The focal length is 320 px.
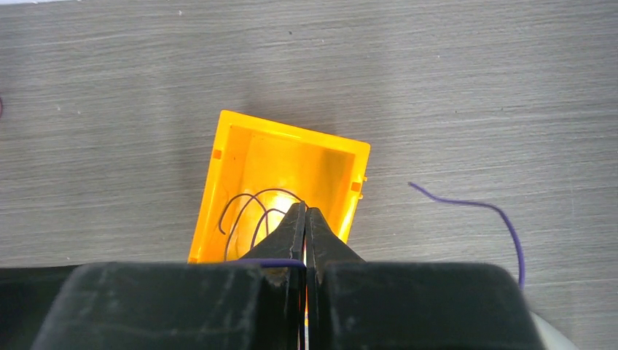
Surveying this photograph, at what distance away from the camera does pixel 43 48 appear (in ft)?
1.041

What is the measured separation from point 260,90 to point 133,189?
0.548 feet

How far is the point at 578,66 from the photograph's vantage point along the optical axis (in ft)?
1.039

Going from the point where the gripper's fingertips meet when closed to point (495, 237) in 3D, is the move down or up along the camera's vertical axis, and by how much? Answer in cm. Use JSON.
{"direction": "down", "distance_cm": 4.7}

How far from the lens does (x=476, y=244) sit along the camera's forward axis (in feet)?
1.076

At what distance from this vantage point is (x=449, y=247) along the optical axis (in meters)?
0.328

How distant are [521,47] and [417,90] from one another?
11.4cm

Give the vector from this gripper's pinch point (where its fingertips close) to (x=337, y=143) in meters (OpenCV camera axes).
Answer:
(0.023, -0.042, 0.094)

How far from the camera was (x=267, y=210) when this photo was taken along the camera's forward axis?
32.5cm

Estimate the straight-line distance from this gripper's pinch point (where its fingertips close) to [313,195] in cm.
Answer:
17.4

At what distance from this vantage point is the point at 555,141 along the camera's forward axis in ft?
1.053

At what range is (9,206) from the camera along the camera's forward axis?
327mm

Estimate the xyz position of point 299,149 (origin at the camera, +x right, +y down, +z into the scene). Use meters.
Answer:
(-0.012, -0.027, 0.320)

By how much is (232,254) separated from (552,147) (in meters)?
0.349

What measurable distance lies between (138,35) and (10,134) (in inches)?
6.61

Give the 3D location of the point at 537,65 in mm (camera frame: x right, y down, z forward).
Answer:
(230, -112, 317)

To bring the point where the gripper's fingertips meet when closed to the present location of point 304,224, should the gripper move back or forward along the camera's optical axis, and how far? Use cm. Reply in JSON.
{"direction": "back", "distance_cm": 3.4}

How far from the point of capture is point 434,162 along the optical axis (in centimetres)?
32.3

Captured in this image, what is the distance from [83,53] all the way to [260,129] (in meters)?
0.225

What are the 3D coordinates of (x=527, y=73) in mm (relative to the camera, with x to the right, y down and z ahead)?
(221, -105, 317)

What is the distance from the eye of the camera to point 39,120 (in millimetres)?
322

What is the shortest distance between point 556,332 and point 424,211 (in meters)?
0.162
